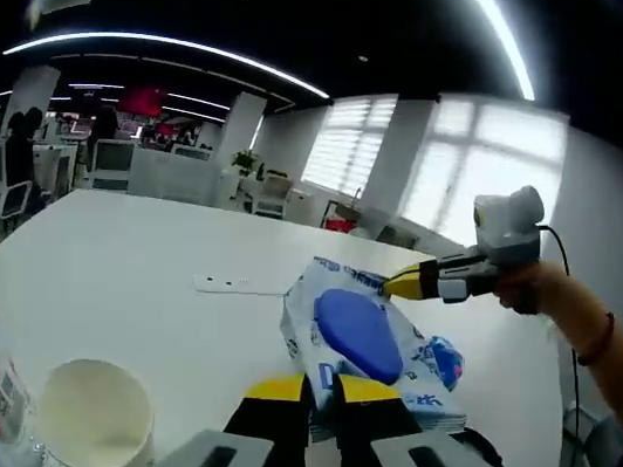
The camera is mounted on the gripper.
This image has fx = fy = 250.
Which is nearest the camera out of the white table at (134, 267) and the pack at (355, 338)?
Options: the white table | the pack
the pack
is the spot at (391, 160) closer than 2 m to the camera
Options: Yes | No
No
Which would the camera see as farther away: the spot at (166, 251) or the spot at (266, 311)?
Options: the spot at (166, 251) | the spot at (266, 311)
the spot at (166, 251)
